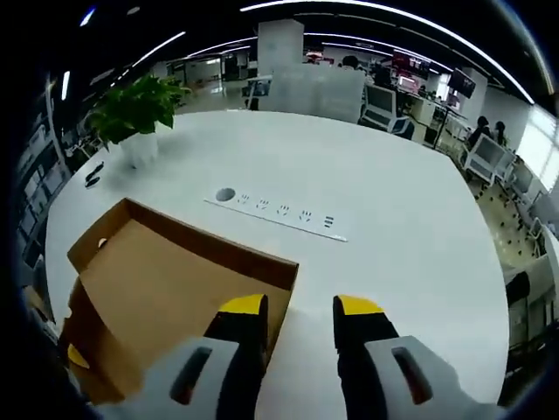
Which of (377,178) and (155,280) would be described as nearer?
(155,280)

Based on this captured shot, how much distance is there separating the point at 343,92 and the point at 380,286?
2.693 feet

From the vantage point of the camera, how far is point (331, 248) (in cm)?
28.2

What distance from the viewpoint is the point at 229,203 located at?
1.135 ft

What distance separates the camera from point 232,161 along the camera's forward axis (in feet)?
1.49

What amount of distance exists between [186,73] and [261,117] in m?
6.38

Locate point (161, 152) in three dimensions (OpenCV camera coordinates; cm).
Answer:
(-50.0, -22.7, 52.9)

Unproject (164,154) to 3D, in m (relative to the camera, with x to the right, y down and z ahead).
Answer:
(-0.468, -0.212, 0.517)

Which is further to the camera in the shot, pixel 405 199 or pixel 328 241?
pixel 405 199

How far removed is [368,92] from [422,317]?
224.4 cm

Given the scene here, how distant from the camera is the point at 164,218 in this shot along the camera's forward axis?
18.6 centimetres

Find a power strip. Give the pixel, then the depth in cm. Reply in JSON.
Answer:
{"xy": [275, 210], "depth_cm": 33.5}

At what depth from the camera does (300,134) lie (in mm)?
585

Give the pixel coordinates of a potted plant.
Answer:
(131, 109)

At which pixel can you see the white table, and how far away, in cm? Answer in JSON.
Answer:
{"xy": [384, 201], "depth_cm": 36.2}

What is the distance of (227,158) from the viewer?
468 mm

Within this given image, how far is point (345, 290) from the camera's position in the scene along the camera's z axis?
0.23 metres

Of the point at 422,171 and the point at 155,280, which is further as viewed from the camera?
the point at 422,171

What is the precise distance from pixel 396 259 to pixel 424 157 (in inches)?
19.94

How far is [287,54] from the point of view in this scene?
3.80 m
